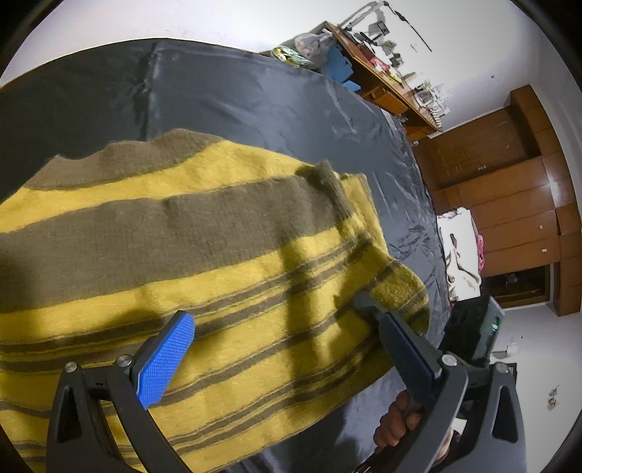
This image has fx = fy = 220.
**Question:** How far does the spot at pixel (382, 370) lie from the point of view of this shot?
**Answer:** The camera is 7.5 inches from the spot at pixel (382, 370).

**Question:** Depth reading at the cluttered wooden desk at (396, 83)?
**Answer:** Maybe 47.3 inches.

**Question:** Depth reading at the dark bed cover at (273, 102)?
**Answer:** I'd estimate 9.9 inches.

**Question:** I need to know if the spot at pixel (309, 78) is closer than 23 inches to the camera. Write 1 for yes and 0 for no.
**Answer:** 1

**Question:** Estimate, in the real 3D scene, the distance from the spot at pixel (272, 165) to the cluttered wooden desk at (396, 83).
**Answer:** About 68.6 inches, straight-line.

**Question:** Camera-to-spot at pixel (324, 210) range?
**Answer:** Its depth is about 8.4 inches.

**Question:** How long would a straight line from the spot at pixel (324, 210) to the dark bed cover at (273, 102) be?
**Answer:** Straight line: 6.8 inches.

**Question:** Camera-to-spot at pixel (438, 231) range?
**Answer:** It's 19.9 inches away.

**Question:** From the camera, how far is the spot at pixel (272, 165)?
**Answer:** I'd estimate 7.7 inches.

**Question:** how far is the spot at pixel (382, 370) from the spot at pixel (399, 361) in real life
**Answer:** They're about 5.5 inches apart.

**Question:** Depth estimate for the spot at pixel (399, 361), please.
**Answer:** Close to 3.2 inches.

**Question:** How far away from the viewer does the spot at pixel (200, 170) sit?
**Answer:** Somewhere near 6.2 inches.

